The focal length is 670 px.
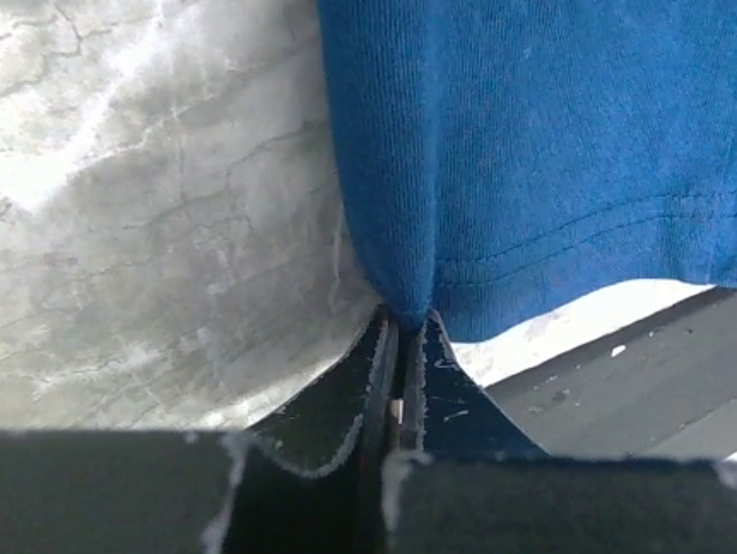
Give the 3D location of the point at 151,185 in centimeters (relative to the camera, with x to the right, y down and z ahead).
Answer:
(-3.5, -1.5, 11.2)

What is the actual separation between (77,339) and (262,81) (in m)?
0.056

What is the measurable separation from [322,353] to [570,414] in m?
0.103

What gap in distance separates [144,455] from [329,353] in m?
0.118

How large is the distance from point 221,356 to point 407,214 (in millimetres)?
48

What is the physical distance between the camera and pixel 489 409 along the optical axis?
89 millimetres

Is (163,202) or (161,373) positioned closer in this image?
(163,202)

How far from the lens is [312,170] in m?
0.123

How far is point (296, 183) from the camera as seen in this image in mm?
123

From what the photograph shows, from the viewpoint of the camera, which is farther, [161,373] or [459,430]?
[161,373]

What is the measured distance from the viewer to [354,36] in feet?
0.345

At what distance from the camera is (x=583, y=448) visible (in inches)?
9.18

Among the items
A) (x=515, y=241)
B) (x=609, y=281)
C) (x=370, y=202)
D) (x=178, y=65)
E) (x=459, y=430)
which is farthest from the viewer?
(x=609, y=281)

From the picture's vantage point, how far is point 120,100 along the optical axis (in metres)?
0.102

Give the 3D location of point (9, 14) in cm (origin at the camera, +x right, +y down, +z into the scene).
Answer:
(-4.6, -3.4, 8.9)

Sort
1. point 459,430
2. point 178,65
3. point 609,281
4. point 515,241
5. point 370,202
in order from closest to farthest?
point 459,430 < point 178,65 < point 370,202 < point 515,241 < point 609,281

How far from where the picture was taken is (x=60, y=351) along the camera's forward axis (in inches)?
4.87

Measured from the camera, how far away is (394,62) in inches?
4.27

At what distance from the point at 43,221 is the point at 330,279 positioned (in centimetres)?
5.4

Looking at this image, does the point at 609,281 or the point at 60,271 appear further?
the point at 609,281

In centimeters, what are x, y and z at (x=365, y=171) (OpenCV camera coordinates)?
(0.0, -1.9, 12.0)

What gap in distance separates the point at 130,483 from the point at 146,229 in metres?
0.088

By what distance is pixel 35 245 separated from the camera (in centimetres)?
11.0
